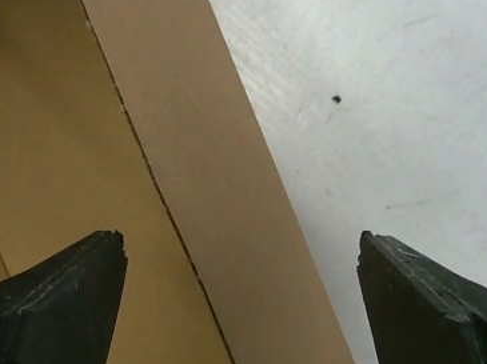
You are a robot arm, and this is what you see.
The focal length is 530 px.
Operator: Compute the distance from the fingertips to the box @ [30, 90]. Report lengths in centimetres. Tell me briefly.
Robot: About 13.5 cm from the box.
